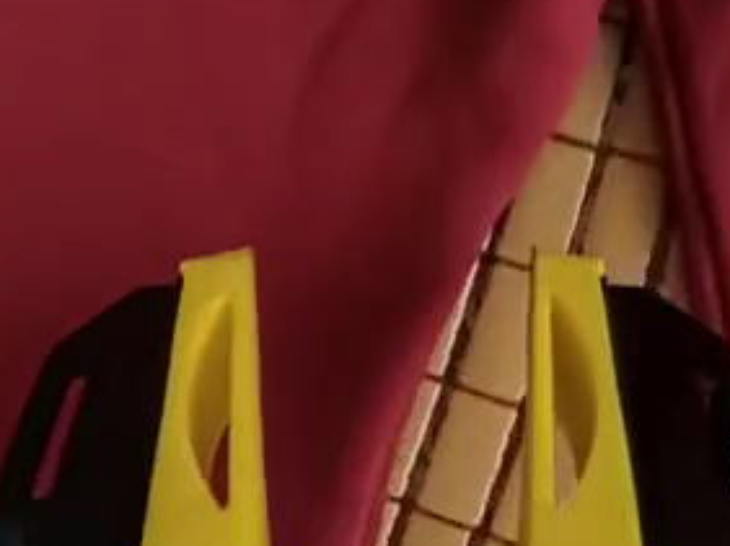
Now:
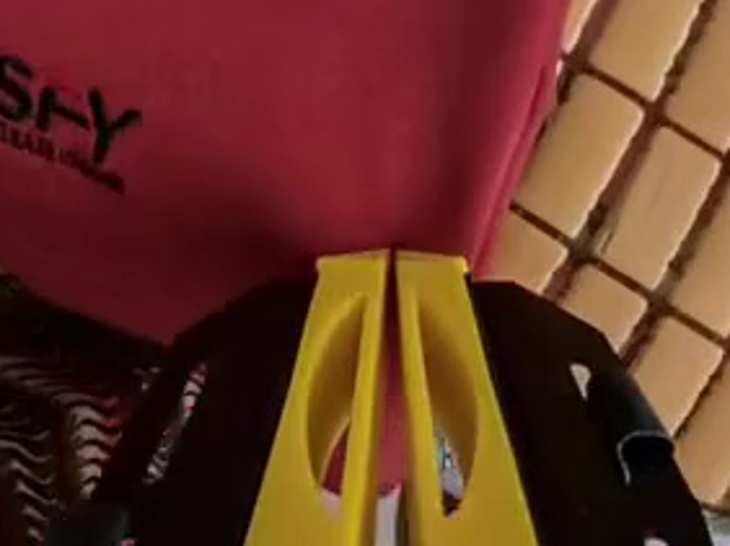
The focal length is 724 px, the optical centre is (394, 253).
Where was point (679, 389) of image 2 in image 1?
out of view
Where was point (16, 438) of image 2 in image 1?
out of view
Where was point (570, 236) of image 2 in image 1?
out of view
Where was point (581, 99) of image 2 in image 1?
out of view
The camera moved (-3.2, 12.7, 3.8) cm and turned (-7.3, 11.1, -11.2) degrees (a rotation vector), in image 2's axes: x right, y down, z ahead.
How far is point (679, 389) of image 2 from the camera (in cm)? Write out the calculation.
Same point in image 1: out of view, so can't triangulate
Depth ≈ 17.8 cm
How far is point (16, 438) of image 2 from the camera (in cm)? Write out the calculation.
Same point in image 1: out of view, so can't triangulate
Depth ≈ 38.1 cm
